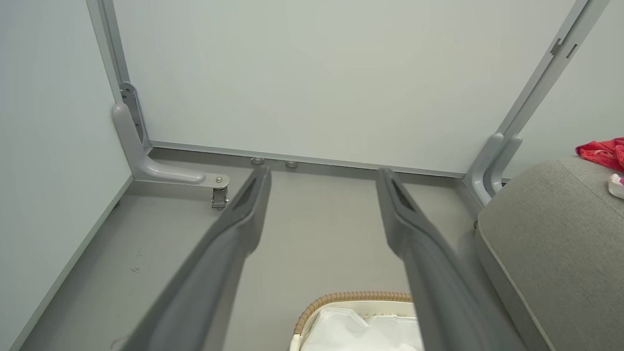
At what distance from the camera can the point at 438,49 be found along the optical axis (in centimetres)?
60.8

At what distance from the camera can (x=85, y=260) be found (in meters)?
0.541

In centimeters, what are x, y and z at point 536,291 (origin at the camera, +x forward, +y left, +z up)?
(44.9, -41.2, -21.4)

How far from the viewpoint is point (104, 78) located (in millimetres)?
492

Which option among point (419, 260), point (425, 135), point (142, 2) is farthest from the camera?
point (425, 135)

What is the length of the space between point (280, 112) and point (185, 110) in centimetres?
25.0

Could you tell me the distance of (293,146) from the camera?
764 mm

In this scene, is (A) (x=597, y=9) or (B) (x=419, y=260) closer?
(B) (x=419, y=260)

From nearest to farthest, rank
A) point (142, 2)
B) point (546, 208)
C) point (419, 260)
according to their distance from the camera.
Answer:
point (419, 260), point (546, 208), point (142, 2)

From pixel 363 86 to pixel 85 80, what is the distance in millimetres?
568

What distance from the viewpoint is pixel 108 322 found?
1.510 feet

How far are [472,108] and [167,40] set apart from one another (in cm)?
78.1

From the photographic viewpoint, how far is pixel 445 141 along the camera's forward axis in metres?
0.766

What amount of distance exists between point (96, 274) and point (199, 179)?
28.9 cm

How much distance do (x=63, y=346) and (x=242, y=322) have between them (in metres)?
0.304

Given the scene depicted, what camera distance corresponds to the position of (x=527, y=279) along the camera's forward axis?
1.544ft

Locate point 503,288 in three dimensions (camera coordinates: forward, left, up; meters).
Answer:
(0.530, -0.408, -0.240)

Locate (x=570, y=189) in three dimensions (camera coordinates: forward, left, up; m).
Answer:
(0.437, -0.460, -0.024)

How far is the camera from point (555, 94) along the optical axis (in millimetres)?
677

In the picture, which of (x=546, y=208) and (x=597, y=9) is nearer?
(x=546, y=208)

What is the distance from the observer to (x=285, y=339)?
484 mm

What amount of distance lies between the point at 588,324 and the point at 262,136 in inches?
29.82

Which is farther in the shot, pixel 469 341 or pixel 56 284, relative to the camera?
pixel 56 284
